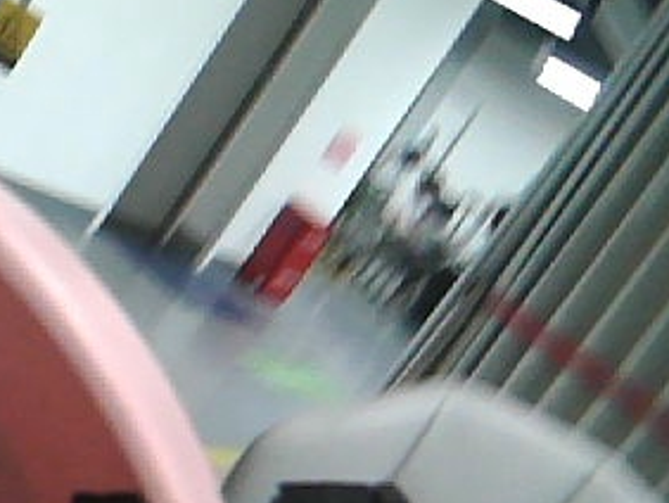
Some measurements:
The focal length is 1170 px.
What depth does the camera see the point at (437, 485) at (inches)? 45 in, roughly.
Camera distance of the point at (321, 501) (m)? Roughly 0.11 m.
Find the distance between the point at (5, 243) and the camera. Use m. Maybe 0.09 m.
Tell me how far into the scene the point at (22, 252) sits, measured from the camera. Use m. Somewhere near 0.09 m.
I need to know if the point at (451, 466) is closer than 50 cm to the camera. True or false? false
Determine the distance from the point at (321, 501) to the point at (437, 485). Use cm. It's about 107 cm.
